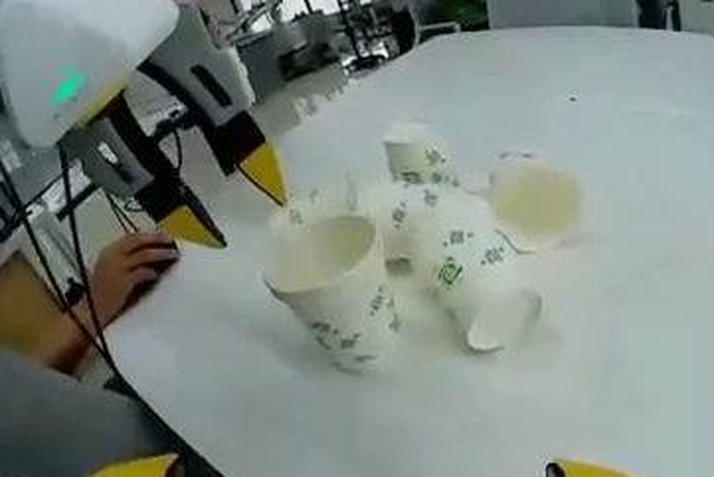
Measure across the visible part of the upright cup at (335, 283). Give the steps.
Physical span ≈ 6.3 cm
Opposite edges: (299, 317), (380, 243)
Apparent span = sqrt((380 - 299)^2 + (317 - 243)^2) = 110 px
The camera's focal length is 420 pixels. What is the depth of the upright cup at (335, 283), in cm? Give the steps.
Distance from the camera = focal length * physical span / apparent span = 420 * 6.3 / 110 = 24.1 cm
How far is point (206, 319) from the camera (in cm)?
38.4
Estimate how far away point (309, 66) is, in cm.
477.1
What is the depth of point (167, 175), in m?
0.205
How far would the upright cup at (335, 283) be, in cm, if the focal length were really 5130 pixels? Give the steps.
Distance from the camera = focal length * physical span / apparent span = 5130 * 6.3 / 110 = 293.8 cm
